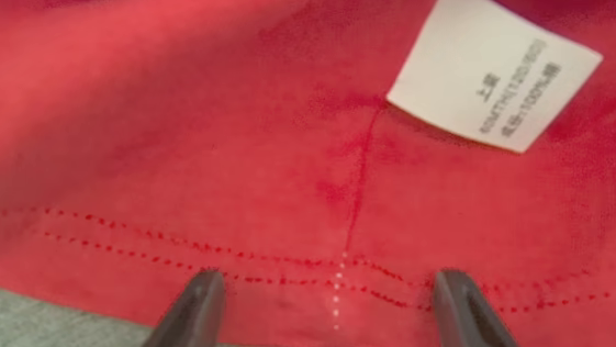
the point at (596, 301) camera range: 4 inches.
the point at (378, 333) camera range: 4 inches.
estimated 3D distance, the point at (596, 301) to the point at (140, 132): 3 inches.
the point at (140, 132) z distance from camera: 4 inches.
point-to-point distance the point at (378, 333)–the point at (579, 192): 2 inches.
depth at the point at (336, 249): 4 inches.
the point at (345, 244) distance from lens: 4 inches.
